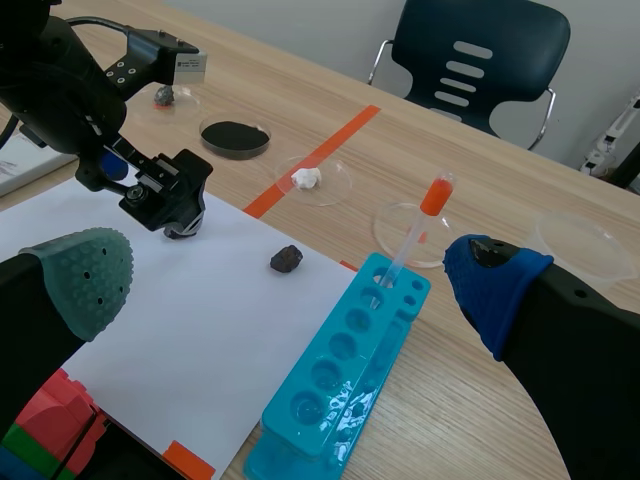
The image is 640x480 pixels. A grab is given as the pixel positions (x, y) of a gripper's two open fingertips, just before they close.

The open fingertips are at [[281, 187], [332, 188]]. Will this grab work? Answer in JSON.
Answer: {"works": false, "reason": "slips"}

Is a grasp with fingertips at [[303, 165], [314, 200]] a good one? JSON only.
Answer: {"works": true}

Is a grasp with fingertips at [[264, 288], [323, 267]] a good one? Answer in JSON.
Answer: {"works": false, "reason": "slips"}

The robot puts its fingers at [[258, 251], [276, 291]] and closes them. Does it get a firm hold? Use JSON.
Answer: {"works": false, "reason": "slips"}

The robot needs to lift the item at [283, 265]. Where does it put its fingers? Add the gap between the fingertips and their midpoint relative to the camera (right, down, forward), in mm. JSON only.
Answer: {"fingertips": [[275, 246], [299, 283]], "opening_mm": 47, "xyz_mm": [-36, 24, 359]}

